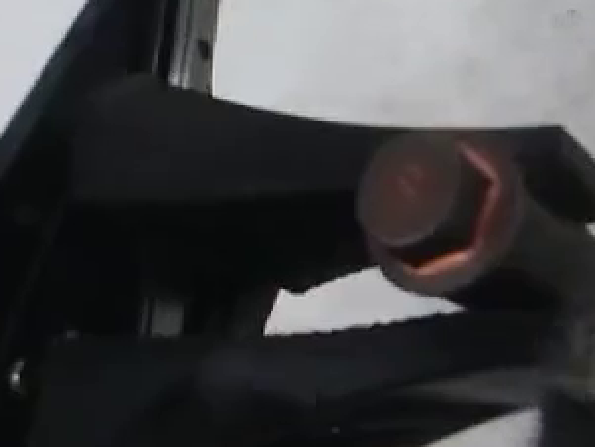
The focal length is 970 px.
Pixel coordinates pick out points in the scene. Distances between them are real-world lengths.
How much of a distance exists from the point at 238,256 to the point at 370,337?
0.046 m

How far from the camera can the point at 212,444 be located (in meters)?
0.118

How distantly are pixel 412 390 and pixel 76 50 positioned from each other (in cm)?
9.3

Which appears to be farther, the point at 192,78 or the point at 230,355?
the point at 192,78

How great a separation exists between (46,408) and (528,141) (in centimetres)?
7.7

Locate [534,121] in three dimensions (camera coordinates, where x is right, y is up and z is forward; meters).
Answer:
(0.084, 0.036, 0.338)

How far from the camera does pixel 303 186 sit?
5.52 inches

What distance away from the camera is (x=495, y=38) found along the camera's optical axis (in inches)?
13.87

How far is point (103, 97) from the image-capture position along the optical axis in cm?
15.9

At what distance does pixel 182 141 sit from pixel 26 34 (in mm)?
399

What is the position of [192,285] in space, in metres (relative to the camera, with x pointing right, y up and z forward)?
(-0.019, -0.011, 0.182)

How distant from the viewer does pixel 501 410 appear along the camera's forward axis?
138 millimetres

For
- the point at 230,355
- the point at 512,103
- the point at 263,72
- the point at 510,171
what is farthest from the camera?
the point at 263,72

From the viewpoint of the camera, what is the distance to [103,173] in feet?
0.502

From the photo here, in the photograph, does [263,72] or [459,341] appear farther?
[263,72]

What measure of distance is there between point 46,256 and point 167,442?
0.232 ft

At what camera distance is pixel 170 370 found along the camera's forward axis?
0.138 m

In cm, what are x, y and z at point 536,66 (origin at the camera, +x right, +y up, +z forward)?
(8.6, 5.6, 34.0)

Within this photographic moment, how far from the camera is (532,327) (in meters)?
0.120

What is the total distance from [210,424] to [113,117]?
6.0cm

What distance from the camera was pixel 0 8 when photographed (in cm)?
53.6

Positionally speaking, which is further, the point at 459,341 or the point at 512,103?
the point at 512,103

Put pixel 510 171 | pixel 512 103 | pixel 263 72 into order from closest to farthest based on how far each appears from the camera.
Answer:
1. pixel 510 171
2. pixel 512 103
3. pixel 263 72
